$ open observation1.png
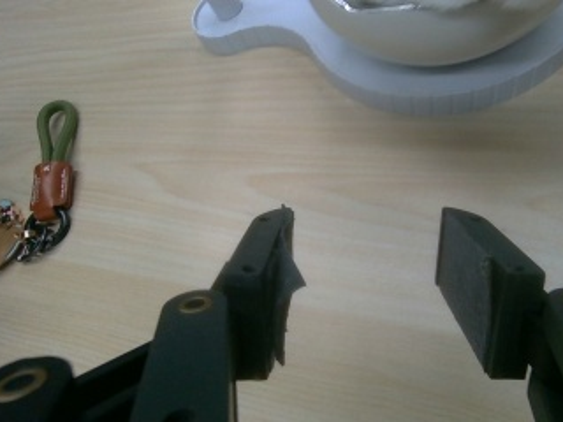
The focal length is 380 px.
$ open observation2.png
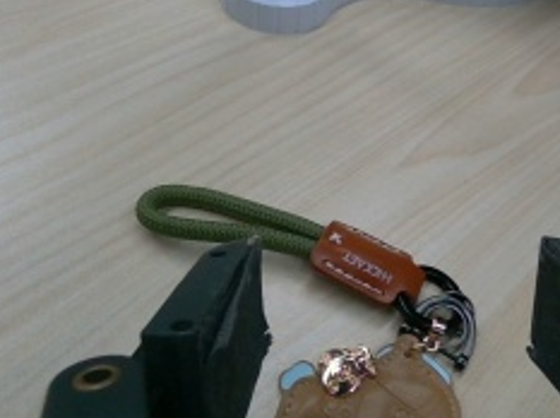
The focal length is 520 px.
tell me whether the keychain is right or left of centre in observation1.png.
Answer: left
